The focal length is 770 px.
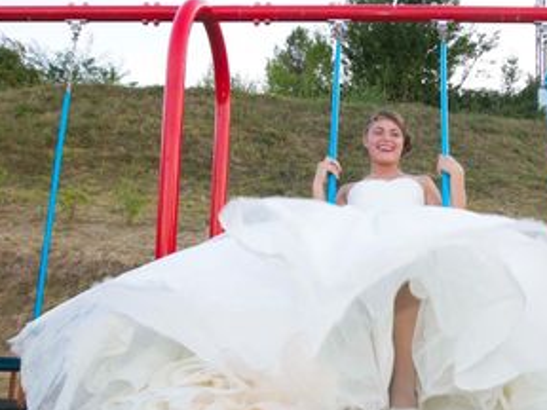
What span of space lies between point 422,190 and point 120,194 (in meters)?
7.54

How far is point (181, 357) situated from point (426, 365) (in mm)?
520

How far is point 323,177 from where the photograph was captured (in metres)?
2.75

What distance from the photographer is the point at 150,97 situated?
46.9 ft

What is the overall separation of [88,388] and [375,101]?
41.7ft

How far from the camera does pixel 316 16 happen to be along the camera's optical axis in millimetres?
3140

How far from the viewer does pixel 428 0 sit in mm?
18144

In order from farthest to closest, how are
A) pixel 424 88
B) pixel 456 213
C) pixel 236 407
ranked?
pixel 424 88
pixel 456 213
pixel 236 407

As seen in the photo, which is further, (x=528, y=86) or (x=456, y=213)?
(x=528, y=86)

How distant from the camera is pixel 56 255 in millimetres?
8286

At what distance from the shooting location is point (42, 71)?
15.8m

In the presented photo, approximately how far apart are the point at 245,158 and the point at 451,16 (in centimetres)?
905

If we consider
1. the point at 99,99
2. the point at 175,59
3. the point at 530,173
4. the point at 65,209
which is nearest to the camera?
the point at 175,59

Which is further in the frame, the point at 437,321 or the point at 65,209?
the point at 65,209

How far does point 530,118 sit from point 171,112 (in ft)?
48.5

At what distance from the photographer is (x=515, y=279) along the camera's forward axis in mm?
1506

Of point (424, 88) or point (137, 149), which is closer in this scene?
point (137, 149)

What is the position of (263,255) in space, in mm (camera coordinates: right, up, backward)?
(-20, -109, -1671)

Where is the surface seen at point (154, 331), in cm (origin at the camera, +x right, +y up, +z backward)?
(-24, -26, -160)

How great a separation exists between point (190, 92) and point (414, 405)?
46.0 feet

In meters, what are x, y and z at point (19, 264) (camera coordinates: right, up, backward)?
(-2.55, -0.62, -8.14)

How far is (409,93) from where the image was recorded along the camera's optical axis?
15068mm

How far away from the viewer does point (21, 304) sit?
756cm
